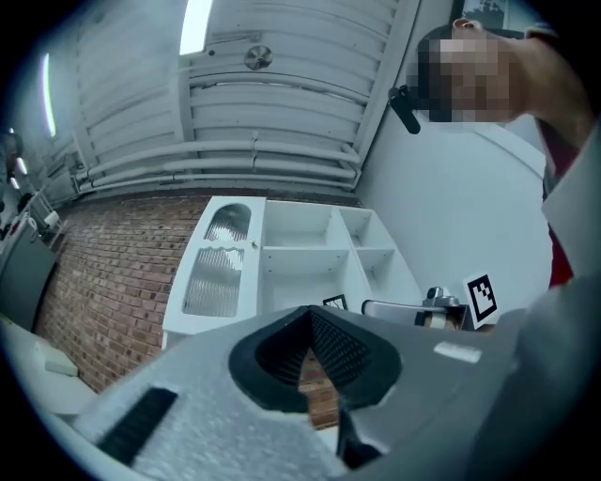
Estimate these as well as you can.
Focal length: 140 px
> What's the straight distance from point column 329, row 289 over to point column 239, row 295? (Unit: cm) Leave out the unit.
47.4
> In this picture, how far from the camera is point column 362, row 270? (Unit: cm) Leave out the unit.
56.4
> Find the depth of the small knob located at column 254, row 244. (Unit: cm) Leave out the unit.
53.1
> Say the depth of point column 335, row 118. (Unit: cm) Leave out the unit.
119.0
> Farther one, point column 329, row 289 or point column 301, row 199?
point column 301, row 199
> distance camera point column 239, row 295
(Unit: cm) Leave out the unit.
39.9
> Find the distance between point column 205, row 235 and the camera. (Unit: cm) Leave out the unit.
52.2
